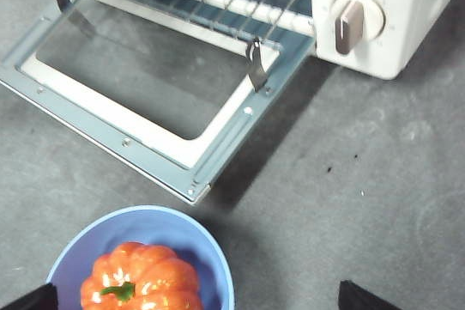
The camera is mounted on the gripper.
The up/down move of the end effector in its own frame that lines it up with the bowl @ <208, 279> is 8.5 cm down.
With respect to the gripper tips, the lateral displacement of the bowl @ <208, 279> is 0.7 cm to the right.
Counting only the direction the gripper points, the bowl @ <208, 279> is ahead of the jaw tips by 14.2 cm.
